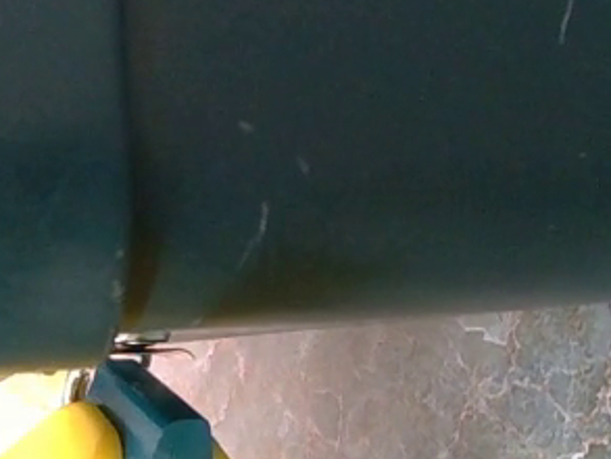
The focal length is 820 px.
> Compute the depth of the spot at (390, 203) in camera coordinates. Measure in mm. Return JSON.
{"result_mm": 65}
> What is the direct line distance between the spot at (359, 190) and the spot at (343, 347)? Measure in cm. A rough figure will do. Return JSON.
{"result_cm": 16}
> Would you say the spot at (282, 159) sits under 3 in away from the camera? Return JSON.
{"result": true}
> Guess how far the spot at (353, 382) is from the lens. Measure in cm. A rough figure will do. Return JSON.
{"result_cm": 22}
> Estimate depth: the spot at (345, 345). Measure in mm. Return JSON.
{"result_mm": 216}
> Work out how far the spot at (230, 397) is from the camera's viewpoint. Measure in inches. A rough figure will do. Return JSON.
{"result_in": 13}
